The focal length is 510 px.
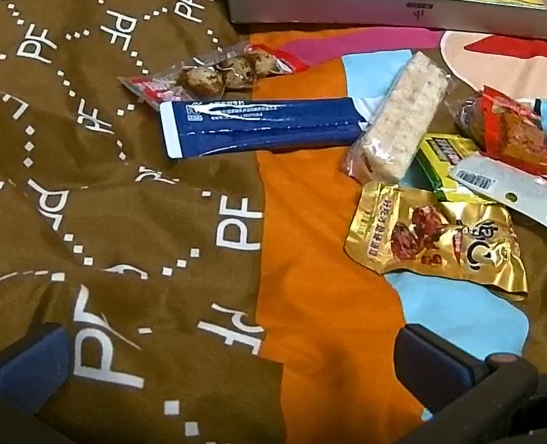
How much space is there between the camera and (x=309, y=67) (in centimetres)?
40.2

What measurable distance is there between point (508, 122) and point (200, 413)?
0.957 ft

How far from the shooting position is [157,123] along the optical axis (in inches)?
13.40

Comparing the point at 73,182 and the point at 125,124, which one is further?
the point at 125,124

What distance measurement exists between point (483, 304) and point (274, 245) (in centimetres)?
11.3

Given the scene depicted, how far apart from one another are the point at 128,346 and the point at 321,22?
1.234ft

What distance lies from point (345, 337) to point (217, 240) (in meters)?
0.081

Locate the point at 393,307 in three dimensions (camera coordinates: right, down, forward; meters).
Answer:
(0.059, 0.042, 0.243)

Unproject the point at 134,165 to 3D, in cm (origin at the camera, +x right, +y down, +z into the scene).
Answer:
(-8.7, -3.5, 30.7)

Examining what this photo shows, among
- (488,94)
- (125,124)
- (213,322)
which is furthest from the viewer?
(488,94)

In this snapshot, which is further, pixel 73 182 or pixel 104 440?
pixel 73 182

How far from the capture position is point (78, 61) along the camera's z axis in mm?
333

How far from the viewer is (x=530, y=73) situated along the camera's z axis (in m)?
0.409

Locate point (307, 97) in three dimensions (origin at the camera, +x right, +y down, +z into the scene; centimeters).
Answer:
(2.7, -9.4, 37.4)

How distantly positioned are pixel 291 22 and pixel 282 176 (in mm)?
193

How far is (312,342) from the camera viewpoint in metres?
0.224

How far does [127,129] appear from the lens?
0.334m

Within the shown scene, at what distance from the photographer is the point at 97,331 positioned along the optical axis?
0.146 metres

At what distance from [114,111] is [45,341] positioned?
254mm

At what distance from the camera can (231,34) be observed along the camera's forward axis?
1.394ft

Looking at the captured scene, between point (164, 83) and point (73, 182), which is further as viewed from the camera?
point (164, 83)

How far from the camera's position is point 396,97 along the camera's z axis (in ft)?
1.095

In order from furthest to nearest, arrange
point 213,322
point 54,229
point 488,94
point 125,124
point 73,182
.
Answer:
point 488,94
point 125,124
point 73,182
point 54,229
point 213,322
